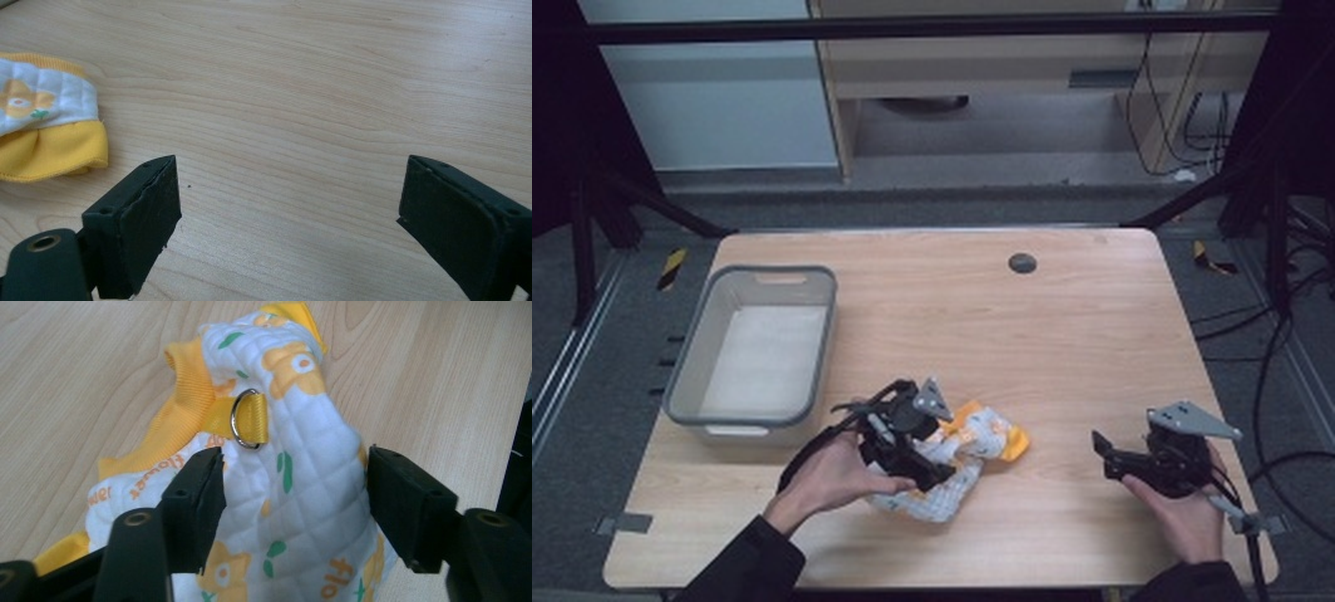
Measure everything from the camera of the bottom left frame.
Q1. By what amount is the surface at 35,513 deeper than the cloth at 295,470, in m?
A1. Roughly 0.076 m.

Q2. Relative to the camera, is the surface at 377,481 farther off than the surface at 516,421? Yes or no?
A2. No.

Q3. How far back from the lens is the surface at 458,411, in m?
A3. Roughly 0.189 m.

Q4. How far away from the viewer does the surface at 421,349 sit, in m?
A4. Roughly 0.199 m.

